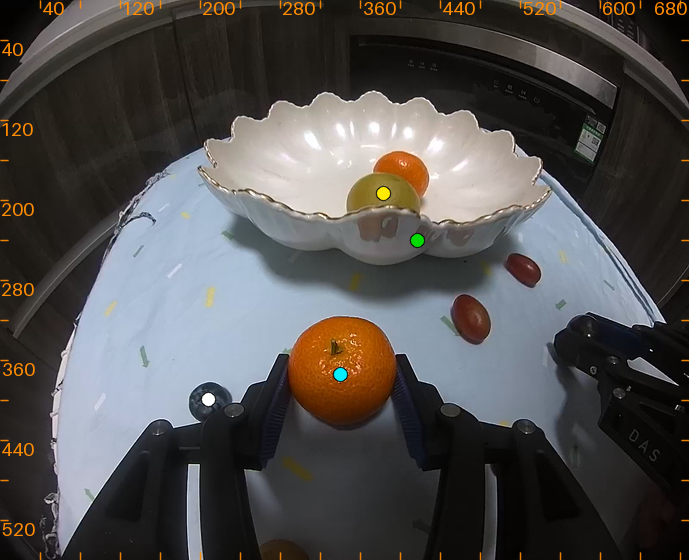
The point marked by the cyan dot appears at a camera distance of 9.2cm.
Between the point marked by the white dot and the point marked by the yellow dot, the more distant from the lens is the point marked by the yellow dot.
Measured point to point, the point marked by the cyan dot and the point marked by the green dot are 6.9cm apart.
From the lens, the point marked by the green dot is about 11.7cm away.
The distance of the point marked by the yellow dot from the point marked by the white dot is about 14.7cm.
